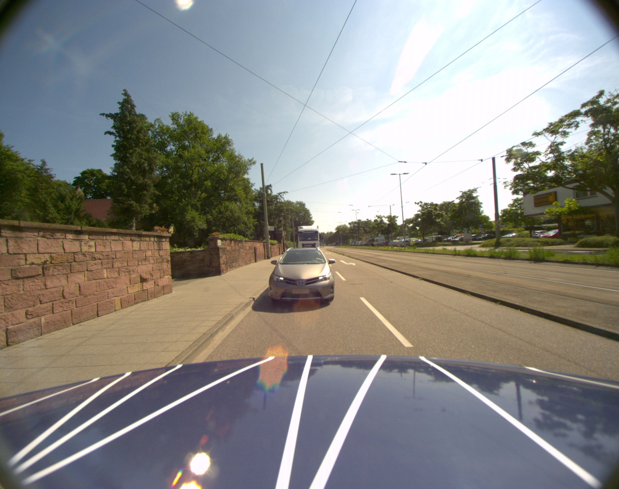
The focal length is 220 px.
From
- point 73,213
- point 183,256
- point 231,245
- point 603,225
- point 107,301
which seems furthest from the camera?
point 603,225

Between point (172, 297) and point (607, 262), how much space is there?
15.8m

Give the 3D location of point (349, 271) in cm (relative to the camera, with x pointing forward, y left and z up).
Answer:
(1263, -225, -145)

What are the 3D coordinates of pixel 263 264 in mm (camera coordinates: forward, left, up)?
(18285, 4009, -1464)

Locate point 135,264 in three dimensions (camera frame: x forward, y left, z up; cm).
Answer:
(582, 468, -46)

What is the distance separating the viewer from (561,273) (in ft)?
27.3

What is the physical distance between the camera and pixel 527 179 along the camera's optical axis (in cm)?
1833

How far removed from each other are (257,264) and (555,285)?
16.5 meters

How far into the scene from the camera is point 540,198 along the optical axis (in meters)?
26.7

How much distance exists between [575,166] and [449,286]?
21390 mm

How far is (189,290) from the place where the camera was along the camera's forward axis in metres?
8.58

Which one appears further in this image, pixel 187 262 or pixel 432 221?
pixel 432 221

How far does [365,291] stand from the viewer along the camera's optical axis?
24.6 ft

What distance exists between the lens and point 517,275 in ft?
28.0

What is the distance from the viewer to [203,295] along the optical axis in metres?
7.40

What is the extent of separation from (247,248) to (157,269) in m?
10.6

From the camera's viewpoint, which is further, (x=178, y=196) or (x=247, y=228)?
(x=247, y=228)

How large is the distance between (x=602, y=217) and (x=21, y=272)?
40283 mm

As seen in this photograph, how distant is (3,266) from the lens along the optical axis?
131 inches

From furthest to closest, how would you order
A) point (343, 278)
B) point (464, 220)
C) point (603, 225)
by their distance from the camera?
1. point (464, 220)
2. point (603, 225)
3. point (343, 278)

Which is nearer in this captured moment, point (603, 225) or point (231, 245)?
point (231, 245)

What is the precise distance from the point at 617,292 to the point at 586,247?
17.0 metres

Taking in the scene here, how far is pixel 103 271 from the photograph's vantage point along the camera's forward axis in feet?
16.2
